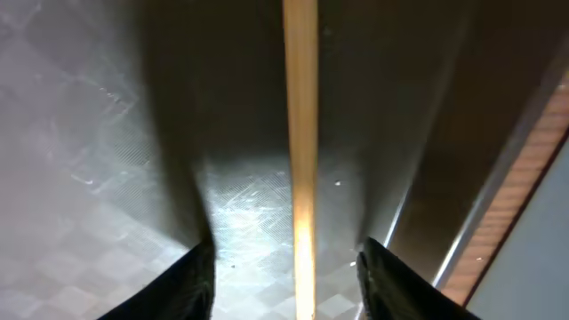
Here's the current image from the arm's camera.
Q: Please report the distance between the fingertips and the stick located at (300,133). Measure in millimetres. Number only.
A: 46
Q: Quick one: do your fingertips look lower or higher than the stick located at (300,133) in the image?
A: lower
